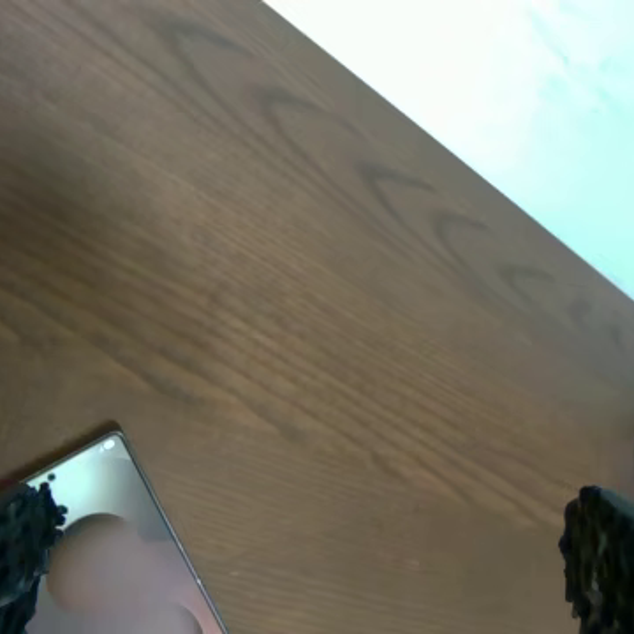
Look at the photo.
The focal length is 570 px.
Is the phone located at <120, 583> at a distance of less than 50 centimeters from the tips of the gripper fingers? yep
